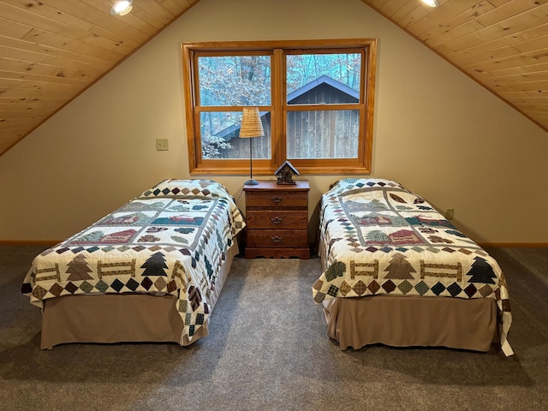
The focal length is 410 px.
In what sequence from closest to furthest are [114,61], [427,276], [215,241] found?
1. [427,276]
2. [215,241]
3. [114,61]

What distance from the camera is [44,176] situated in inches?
142

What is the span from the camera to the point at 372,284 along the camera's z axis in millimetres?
2051

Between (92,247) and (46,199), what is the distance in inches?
73.7

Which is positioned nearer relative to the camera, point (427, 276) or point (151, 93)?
point (427, 276)

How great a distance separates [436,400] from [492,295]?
594 millimetres

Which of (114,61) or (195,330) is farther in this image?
(114,61)

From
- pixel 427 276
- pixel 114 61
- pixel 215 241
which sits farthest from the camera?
pixel 114 61

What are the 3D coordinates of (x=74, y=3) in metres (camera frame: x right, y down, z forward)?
(-1.01, -1.02, 2.06)

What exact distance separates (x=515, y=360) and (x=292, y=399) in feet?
3.80

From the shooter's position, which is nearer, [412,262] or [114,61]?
[412,262]

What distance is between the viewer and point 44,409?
175cm

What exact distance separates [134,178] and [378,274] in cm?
243

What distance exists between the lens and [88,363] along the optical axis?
6.72 feet

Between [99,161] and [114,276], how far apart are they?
183 centimetres

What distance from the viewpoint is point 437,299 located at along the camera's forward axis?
2047 mm

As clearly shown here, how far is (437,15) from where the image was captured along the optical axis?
2525 mm

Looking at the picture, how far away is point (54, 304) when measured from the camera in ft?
6.95

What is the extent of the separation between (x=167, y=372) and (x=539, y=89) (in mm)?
2785

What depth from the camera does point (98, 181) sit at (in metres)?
3.62

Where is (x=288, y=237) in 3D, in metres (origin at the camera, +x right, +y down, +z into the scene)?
(0.12, 0.26, 3.30)

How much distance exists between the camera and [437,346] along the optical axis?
2125 millimetres

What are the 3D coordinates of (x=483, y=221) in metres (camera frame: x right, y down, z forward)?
(1.84, 0.14, 3.57)
